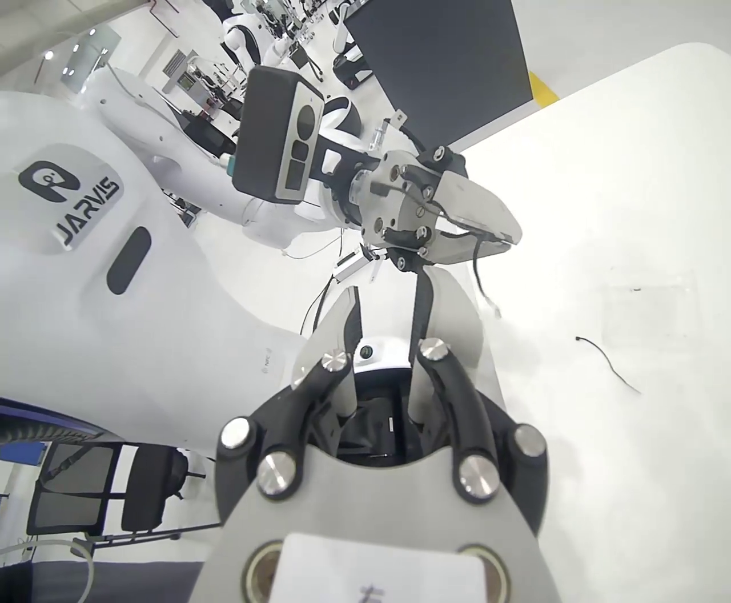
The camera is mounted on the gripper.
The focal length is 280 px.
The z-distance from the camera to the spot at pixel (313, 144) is 16.5 centimeters.
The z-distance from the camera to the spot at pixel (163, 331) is 24.8 centimeters.
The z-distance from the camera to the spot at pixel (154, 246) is 24.7 centimeters.
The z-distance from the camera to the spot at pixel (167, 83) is 428.7 centimeters.
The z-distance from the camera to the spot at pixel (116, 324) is 20.3 centimeters.
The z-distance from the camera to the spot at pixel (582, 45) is 171.6 centimeters.
